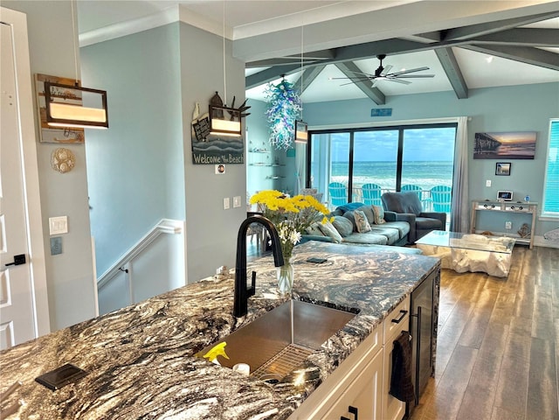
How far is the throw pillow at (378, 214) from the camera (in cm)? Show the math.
Endpoints: (377, 205), (380, 224)
Real span ~ 35.8 cm
Span in pixels = sqrt((380 - 377)**2 + (224 - 205)**2) = 19 px
Focal length ~ 370 px
Distance from the camera = focal length * real span / span in pixels = 370 * 35.8 / 19 = 697.2 cm
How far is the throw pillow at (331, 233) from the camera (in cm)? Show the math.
Endpoints: (322, 221), (339, 243)
Real span ~ 37.4 cm
Span in pixels = sqrt((339 - 322)**2 + (243 - 221)**2) = 28 px
Distance from the camera = focal length * real span / span in pixels = 370 * 37.4 / 28 = 494.2 cm
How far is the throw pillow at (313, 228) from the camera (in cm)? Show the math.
Endpoints: (305, 233), (324, 235)
Real span ~ 25.2 cm
Span in pixels = sqrt((324 - 305)**2 + (235 - 233)**2) = 19 px
Distance from the camera = focal length * real span / span in pixels = 370 * 25.2 / 19 = 490.7 cm
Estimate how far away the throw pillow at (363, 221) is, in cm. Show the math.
Endpoints: (358, 210), (365, 233)
Real span ~ 38.9 cm
Span in pixels = sqrt((365 - 358)**2 + (233 - 210)**2) = 24 px
Distance from the camera = focal length * real span / span in pixels = 370 * 38.9 / 24 = 599.7 cm
